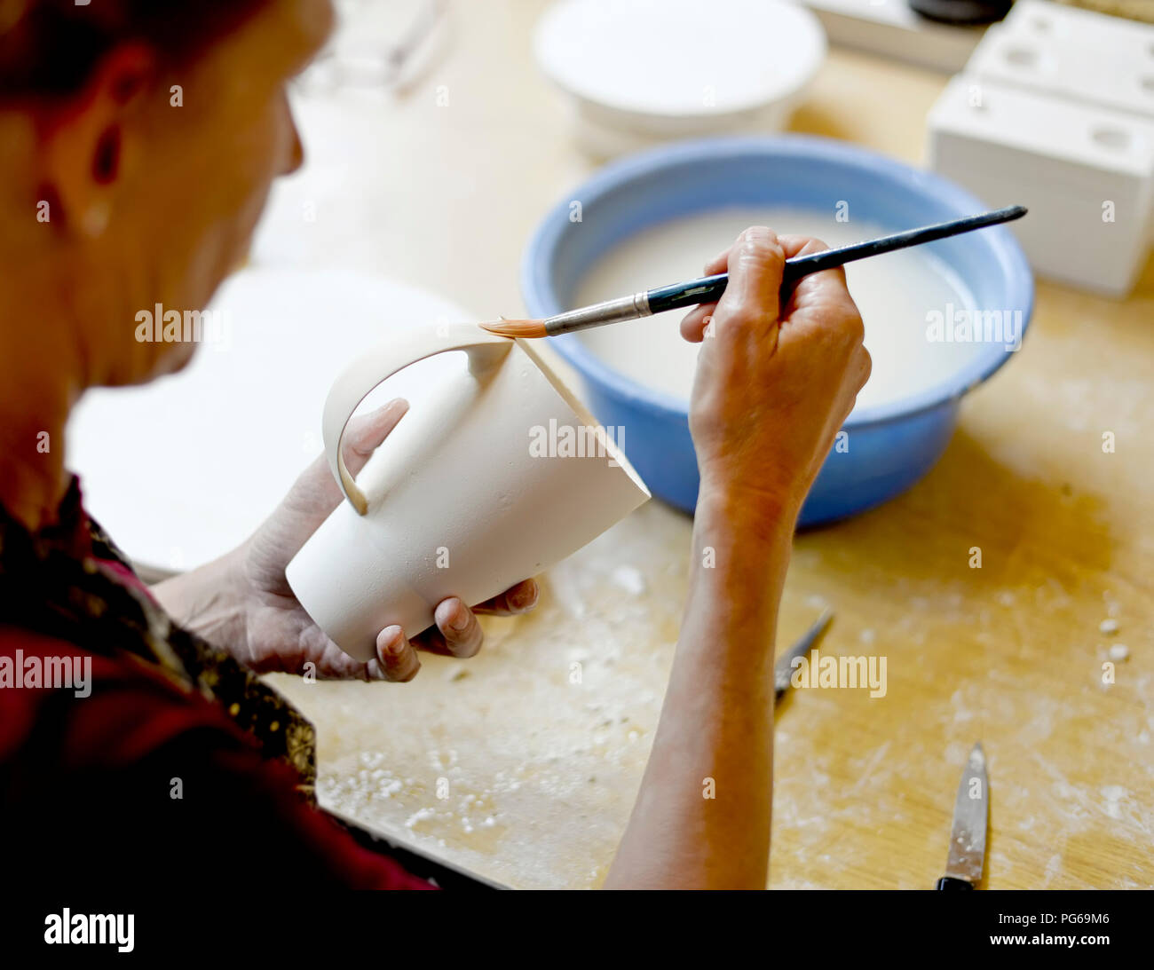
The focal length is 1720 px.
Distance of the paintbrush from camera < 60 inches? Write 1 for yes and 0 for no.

1

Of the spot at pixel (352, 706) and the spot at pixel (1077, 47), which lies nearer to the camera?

The spot at pixel (352, 706).

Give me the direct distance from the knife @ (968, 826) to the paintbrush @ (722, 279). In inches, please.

10.8 inches.

